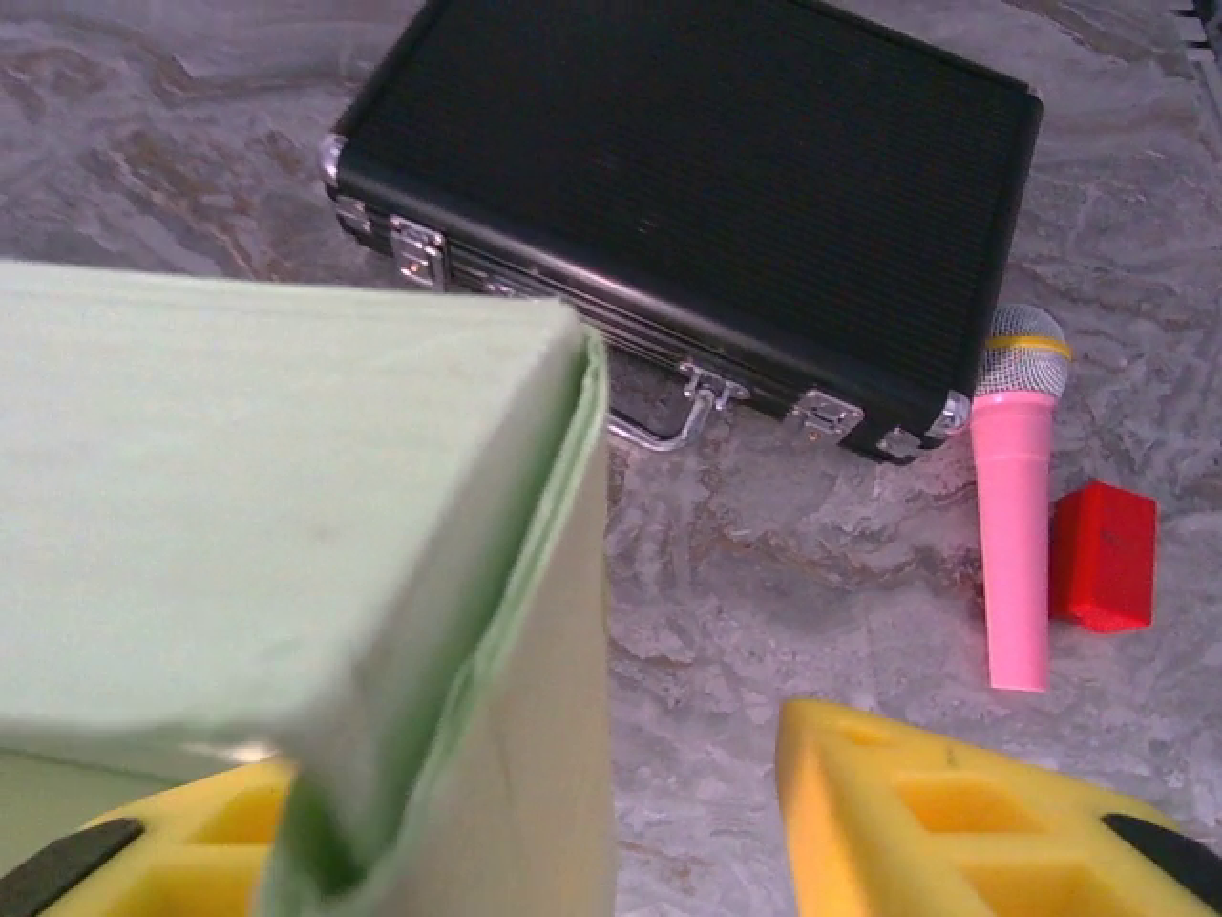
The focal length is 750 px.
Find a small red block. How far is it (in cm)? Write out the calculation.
Pixel: (1104, 554)
Opposite edges: (1099, 631), (1106, 484)
Apparent span = sqrt((1106 - 1099)^2 + (631 - 484)^2) = 147 px
Physical span: about 6.6 cm
Depth = focal length * physical span / apparent span = 750 * 6.6 / 147 = 33.7 cm
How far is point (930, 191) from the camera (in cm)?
33.7
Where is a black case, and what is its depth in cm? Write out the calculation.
Pixel: (688, 211)
Opposite edges: (333, 203), (1010, 240)
Apparent span = sqrt((1010 - 333)^2 + (240 - 203)^2) = 678 px
Physical span: about 30.4 cm
Depth = focal length * physical span / apparent span = 750 * 30.4 / 678 = 33.6 cm
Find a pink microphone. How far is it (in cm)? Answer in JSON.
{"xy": [1012, 554], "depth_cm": 32.6}
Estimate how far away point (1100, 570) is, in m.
0.322
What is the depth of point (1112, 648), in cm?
34.1
